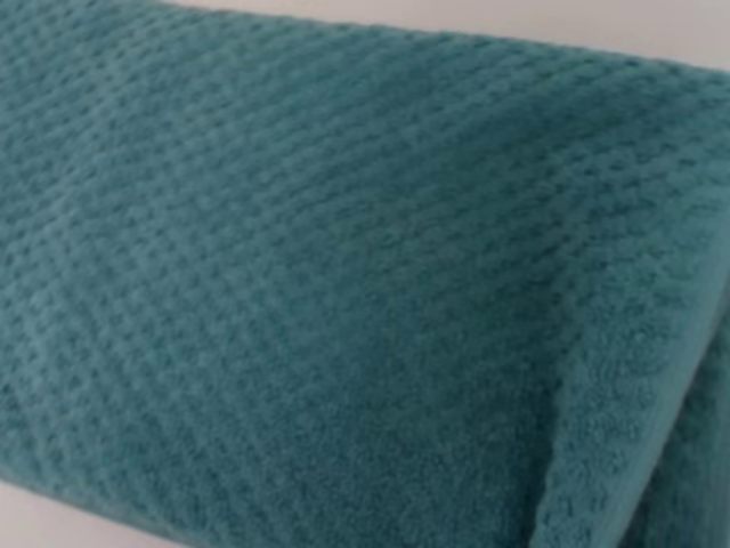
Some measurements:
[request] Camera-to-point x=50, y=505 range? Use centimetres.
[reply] approximately 20.6 cm
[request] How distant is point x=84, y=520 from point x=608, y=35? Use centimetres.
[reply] approximately 20.2 cm
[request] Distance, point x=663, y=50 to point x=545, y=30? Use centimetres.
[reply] approximately 3.3 cm
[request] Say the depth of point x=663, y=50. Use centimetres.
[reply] approximately 19.9 cm
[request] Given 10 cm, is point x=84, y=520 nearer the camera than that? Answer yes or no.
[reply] no
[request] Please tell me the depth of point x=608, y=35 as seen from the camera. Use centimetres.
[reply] approximately 20.1 cm
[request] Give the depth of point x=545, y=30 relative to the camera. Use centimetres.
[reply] approximately 20.3 cm
